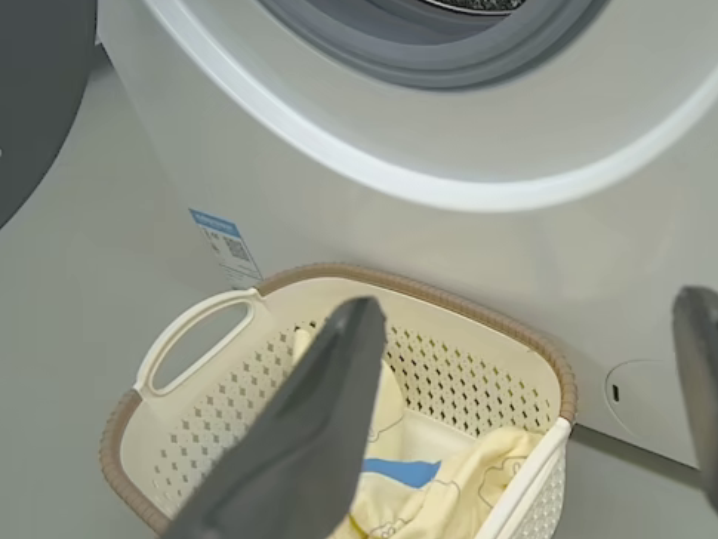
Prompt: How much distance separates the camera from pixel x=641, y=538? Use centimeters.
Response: 49.9

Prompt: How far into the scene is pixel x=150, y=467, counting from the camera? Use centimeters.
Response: 53.7

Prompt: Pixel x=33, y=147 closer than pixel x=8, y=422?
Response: yes

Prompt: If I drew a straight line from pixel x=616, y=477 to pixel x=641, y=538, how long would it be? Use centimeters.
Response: 5.0

